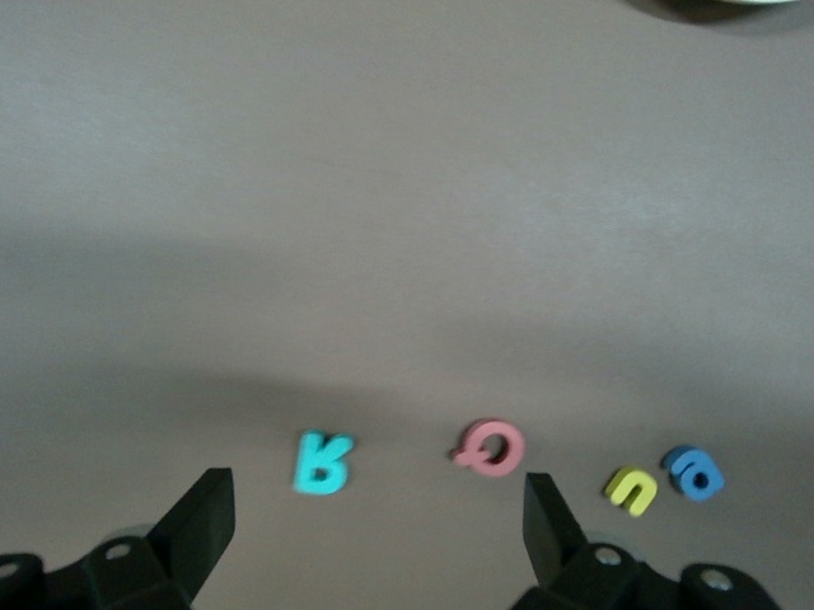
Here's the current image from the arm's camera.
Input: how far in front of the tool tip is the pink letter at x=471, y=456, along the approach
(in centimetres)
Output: 10.5 cm
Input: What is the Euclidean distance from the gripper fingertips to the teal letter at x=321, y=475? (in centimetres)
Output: 11.7 cm
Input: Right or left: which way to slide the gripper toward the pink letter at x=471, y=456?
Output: right
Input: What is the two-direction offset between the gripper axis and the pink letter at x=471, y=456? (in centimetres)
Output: right: 4.3 cm, down: 2.8 cm
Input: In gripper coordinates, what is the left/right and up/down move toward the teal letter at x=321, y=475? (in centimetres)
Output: left: 3.9 cm, down: 3.8 cm
